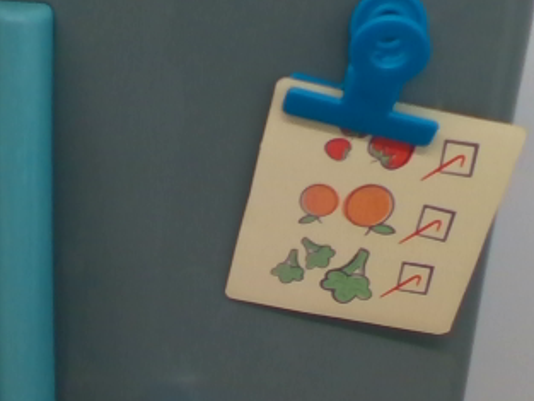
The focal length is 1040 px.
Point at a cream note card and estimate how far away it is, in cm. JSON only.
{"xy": [374, 224], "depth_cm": 32.8}
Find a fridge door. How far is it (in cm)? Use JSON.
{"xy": [244, 43], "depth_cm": 31.3}
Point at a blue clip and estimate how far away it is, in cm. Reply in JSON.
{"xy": [377, 60], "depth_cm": 29.7}
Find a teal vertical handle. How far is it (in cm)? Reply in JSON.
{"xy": [23, 314], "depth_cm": 33.0}
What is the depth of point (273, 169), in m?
0.326
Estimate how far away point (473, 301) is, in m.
0.348
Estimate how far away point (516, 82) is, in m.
0.317
